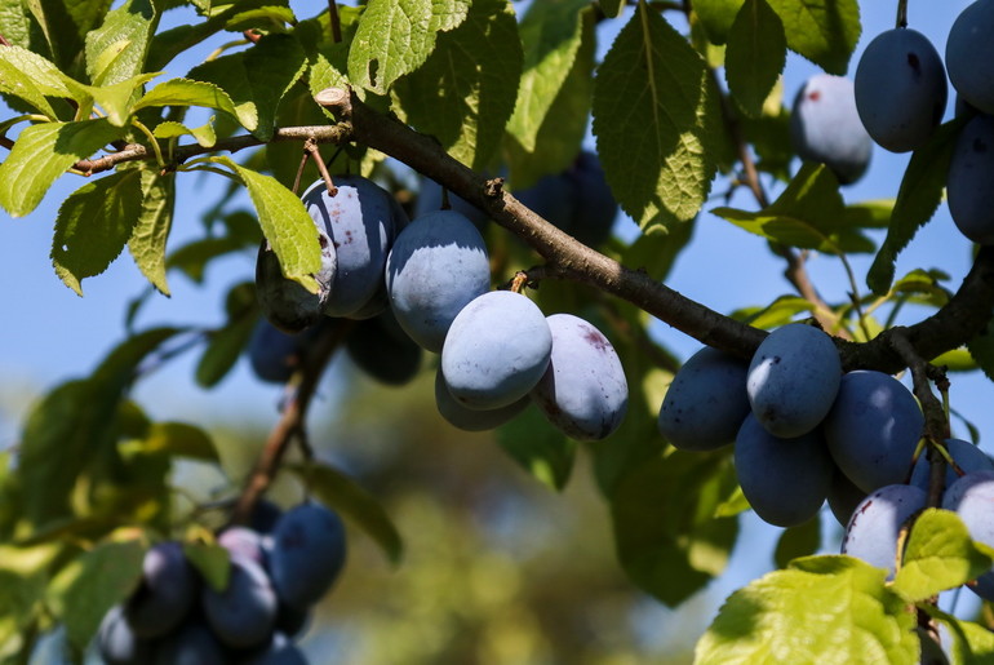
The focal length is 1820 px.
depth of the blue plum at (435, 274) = 0.513 m
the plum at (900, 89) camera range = 0.549 m
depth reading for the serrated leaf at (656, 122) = 0.598 m
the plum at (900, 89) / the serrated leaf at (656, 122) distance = 0.085 m
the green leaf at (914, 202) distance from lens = 0.571 m
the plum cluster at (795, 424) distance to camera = 0.506 m
